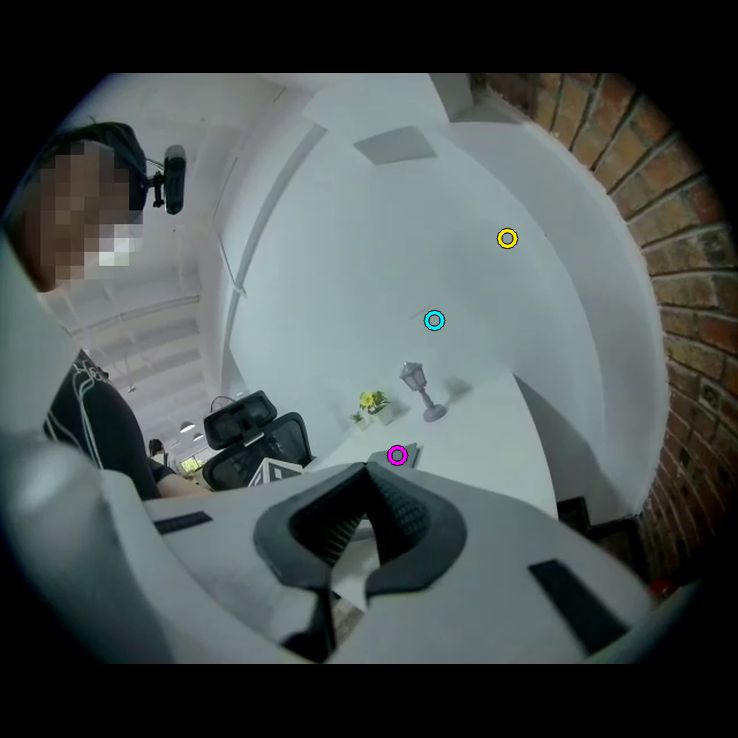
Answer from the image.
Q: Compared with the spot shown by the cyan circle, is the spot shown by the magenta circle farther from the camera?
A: No
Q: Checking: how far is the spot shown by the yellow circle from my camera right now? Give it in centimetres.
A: Its depth is about 32.9 cm.
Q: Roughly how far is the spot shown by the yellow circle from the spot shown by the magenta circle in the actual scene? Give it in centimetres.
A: The distance is about 64.8 cm.
